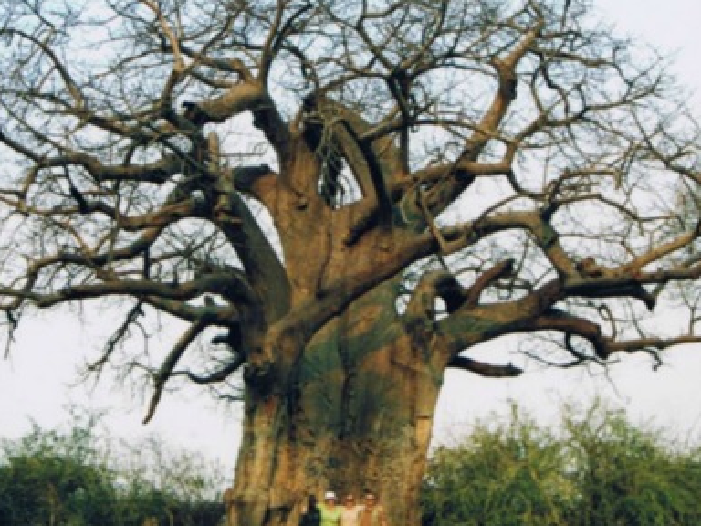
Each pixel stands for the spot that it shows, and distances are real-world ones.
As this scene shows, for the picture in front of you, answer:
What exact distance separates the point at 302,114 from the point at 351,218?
177 centimetres

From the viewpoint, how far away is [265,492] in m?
19.1

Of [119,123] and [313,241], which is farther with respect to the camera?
[313,241]

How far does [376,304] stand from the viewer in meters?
21.3

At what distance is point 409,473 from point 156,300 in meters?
4.69

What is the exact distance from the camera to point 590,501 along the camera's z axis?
16.2m

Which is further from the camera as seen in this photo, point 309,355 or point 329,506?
point 309,355

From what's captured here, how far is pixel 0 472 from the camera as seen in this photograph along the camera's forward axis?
16811 millimetres

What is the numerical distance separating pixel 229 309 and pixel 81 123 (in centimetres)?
415

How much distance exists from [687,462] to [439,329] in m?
4.90

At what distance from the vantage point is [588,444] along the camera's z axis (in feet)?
54.5

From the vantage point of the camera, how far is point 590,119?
61.8ft

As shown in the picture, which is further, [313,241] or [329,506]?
[313,241]

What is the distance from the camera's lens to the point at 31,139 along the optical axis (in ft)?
55.0

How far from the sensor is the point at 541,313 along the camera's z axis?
786 inches

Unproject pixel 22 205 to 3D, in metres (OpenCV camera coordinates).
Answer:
(-4.20, -0.74, 16.64)

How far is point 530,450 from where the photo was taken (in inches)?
653

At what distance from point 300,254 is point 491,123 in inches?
142

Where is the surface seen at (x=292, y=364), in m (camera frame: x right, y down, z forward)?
(-0.84, 1.48, 18.94)

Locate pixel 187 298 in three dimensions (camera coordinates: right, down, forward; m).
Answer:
(-2.30, 0.50, 18.28)

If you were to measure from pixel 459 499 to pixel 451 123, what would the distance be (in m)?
5.12
